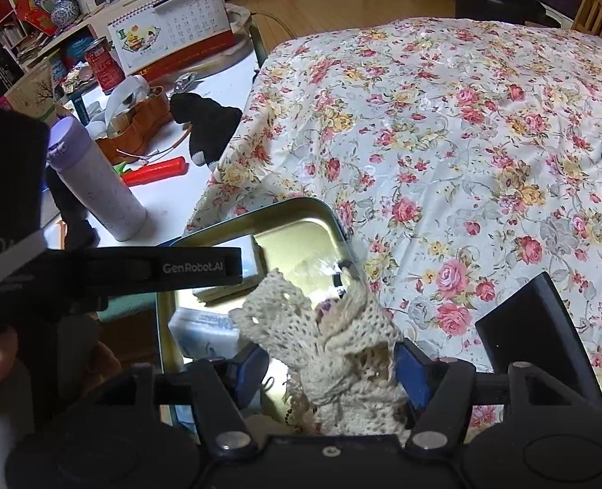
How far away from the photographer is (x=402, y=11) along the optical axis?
1437 millimetres

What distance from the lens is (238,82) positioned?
1.939 feet

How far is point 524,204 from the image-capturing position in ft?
0.79

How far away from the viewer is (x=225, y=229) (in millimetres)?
358

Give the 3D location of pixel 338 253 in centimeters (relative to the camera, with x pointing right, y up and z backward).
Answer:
(3.7, -0.9, -33.0)

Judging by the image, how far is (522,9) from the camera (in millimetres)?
802

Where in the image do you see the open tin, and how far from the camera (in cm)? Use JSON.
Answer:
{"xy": [324, 217], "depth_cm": 35.2}

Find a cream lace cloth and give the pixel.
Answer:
(342, 352)

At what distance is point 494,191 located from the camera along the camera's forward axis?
25.5 cm

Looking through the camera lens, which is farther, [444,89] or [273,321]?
[444,89]

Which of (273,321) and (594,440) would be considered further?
(273,321)

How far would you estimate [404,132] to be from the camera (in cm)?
32.0

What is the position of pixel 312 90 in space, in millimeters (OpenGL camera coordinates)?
(12, 203, -410)

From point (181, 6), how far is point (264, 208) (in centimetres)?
52.5

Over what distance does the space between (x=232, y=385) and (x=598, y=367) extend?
247 millimetres

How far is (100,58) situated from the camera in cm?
62.7

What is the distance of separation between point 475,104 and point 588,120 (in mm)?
170

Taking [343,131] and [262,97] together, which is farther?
[262,97]
